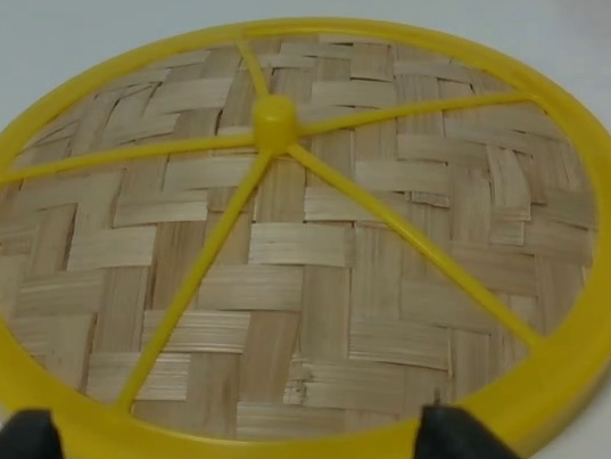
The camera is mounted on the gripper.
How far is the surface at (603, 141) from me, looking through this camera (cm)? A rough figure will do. 34 centimeters
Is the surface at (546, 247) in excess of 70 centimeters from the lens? no
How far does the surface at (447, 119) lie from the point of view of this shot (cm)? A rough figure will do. 34 centimeters
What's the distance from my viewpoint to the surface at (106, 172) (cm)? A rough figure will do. 32 centimeters
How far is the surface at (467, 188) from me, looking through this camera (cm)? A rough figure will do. 31 centimeters
